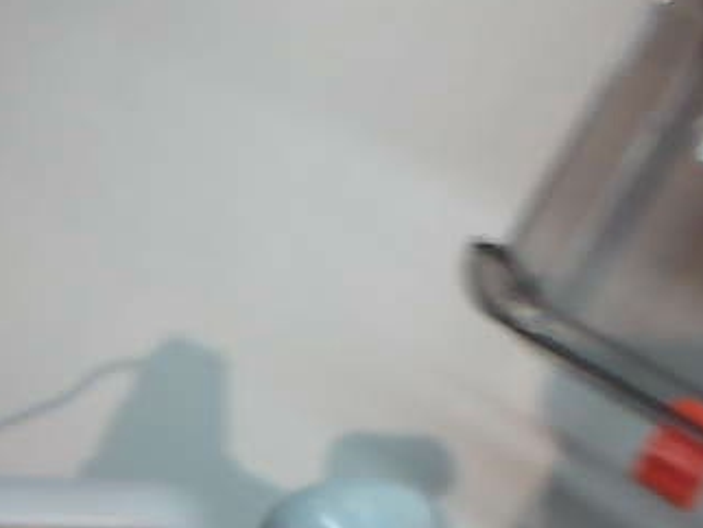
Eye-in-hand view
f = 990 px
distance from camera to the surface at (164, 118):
0.43 meters
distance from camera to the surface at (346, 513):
0.09 meters
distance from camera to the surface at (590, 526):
0.31 meters
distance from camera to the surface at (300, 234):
0.39 meters
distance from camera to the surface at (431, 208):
0.37 meters
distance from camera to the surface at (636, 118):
0.27 meters
